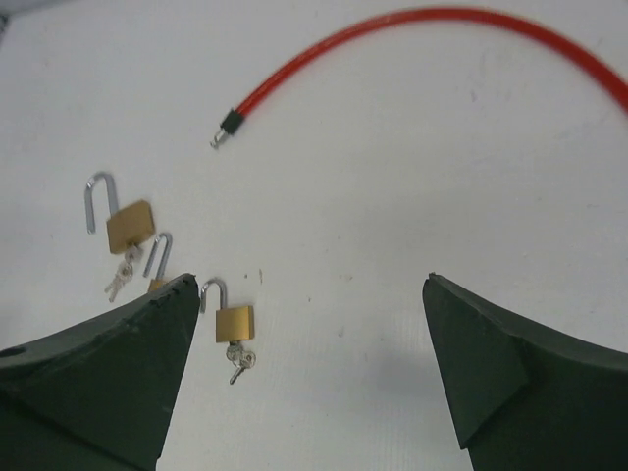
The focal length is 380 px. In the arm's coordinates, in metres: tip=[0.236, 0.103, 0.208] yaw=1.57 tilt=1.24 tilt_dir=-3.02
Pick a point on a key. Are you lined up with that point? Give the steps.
Key: pixel (247, 362)
Going straight down, the gripper lands at: (391, 330)
Gap right in the picture ≈ -0.133 m
Gap up in the picture ≈ -0.024 m
Picture right, in the arm's axes = (cos(yaw), sin(yaw)) = (cos(1.57), sin(1.57)) = (0.001, 1.000)
Picture up, in the arm's axes = (-sin(yaw), cos(yaw)) = (-1.000, 0.001)
Move = gap right · picture right + gap up · picture up = -0.133 · (0.001, 1.000) + (-0.024) · (-1.000, 0.001) = (0.024, -0.133) m
Target = tip + move = (0.236, 0.103) + (0.024, -0.133) = (0.260, -0.030) m
Length of the move = √(0.024² + (-0.133)²) = 0.135 m
Lined up (within 0.02 m)? 0.135 ≥ 0.02, so no
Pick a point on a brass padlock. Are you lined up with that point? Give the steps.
Brass padlock: pixel (234, 321)
Going straight down, the gripper lands at: (391, 330)
Gap right in the picture ≈ -0.144 m
Gap up in the picture ≈ 0.012 m
Picture right, in the arm's axes = (cos(yaw), sin(yaw)) = (cos(1.57), sin(1.57)) = (0.001, 1.000)
Picture up, in the arm's axes = (-sin(yaw), cos(yaw)) = (-1.000, 0.001)
Move = gap right · picture right + gap up · picture up = -0.144 · (0.001, 1.000) + 0.012 · (-1.000, 0.001) = (-0.012, -0.144) m
Target = tip + move = (0.236, 0.103) + (-0.012, -0.144) = (0.224, -0.041) m
Length of the move = √((-0.012)² + (-0.144)²) = 0.144 m
Lined up (within 0.02 m)? 0.144 ≥ 0.02, so no
